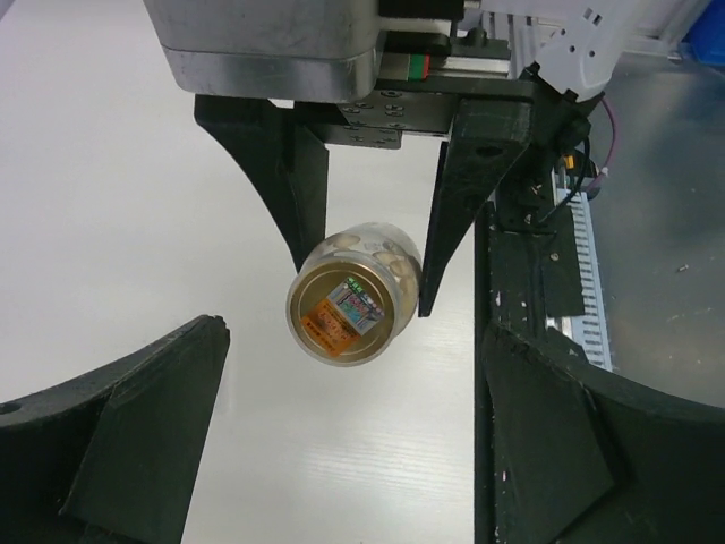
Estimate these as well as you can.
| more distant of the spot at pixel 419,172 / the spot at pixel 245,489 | The spot at pixel 419,172. |
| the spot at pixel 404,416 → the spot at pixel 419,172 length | 29.9cm. |
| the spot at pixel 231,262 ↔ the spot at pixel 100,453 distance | 43.6cm. |
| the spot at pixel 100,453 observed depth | 7.6cm. |
